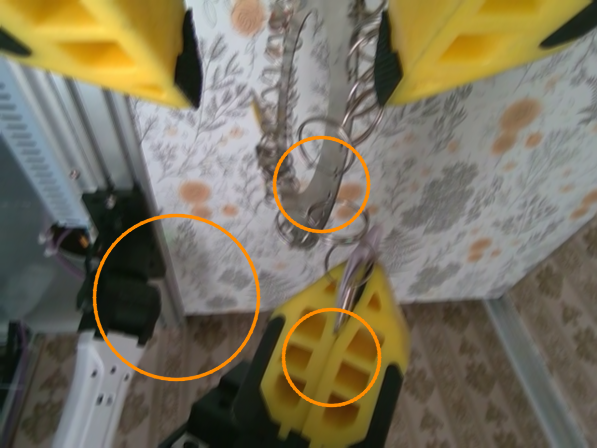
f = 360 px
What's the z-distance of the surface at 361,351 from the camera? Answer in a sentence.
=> The z-distance from the camera to the surface at 361,351 is 125 mm.
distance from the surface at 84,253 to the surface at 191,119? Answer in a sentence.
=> The surface at 84,253 and the surface at 191,119 sit about 297 mm from each other.
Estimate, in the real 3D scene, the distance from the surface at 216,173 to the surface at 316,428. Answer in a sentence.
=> In the real scene, the surface at 216,173 and the surface at 316,428 are separated by 357 mm, point to point.
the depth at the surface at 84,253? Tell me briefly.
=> The surface at 84,253 is at a depth of 529 mm.
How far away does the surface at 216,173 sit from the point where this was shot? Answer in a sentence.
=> Measured from the camera, the surface at 216,173 is 437 mm away.
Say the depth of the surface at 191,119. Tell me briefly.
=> The surface at 191,119 is at a depth of 374 mm.
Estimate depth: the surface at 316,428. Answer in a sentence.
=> The image puts the surface at 316,428 at a depth of 119 mm.
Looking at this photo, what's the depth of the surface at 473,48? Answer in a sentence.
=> The surface at 473,48 has a depth from the camera of 72 mm.
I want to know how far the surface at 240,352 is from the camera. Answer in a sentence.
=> Looking through the camera, the surface at 240,352 is about 737 mm away.
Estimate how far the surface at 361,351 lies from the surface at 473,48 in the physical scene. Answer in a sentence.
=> The surface at 361,351 lies at a distance from the surface at 473,48 of about 97 mm.
